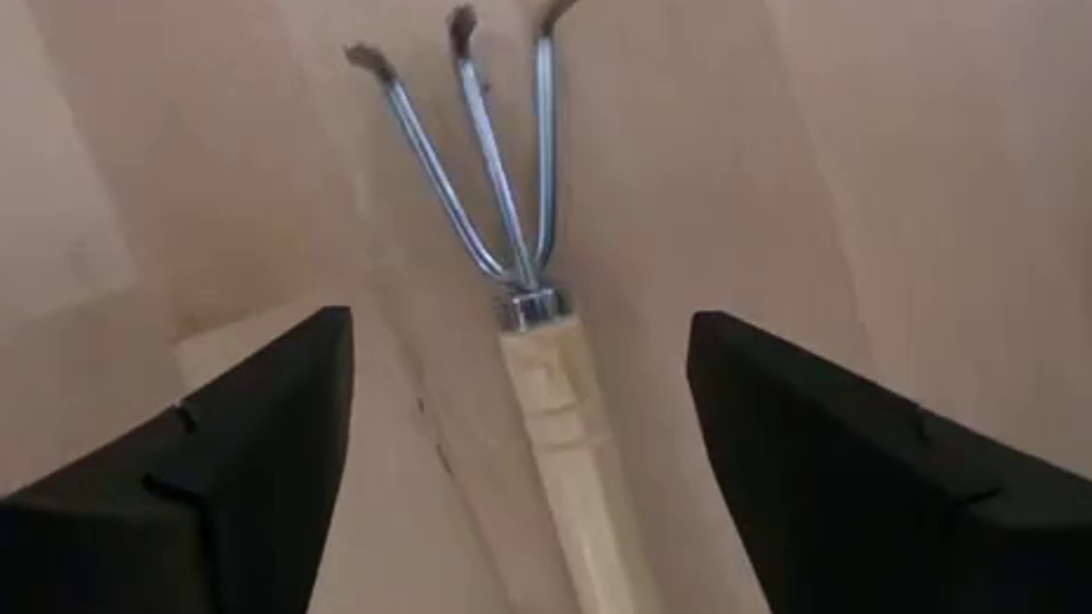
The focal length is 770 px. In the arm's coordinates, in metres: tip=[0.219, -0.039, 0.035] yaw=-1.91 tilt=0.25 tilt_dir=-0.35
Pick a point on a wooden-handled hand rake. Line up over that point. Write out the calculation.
Wooden-handled hand rake: pixel (511, 269)
Spot straight below the gripper: (512, 282)
Error right in the image ≈ 0.000 m
Error up in the image ≈ 0.002 m
Image right, in the arm's axes = (cos(yaw), sin(yaw)) = (cos(-1.91), sin(-1.91)) = (-0.333, -0.943)
Image up, in the arm's axes = (-sin(yaw), cos(yaw)) = (0.943, -0.333)
Move = error right × image right + error up × image up = 0.000 × (-0.333, -0.943) + 0.002 × (0.943, -0.333) = (0.002, -0.001) m
New position = tip + move = (0.219, -0.039) + (0.002, -0.001) = (0.221, -0.040) m
Length of the move = √(0.002² + (-0.001)²) = 0.002 m
Lined up already (within 0.02 m)? 0.002 < 0.02, so yes
